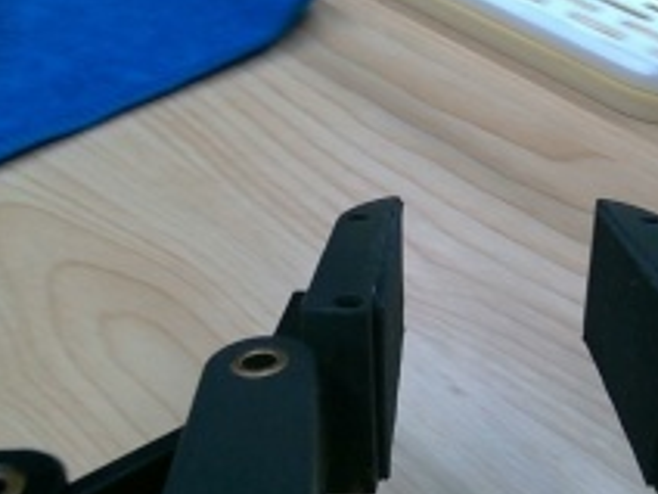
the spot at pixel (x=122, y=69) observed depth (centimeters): 22.5
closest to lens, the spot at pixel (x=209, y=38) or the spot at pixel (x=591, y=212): spot at pixel (x=591, y=212)
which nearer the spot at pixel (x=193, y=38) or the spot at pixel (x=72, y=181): spot at pixel (x=72, y=181)
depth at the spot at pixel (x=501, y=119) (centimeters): 20.3
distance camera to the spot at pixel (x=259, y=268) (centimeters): 17.1
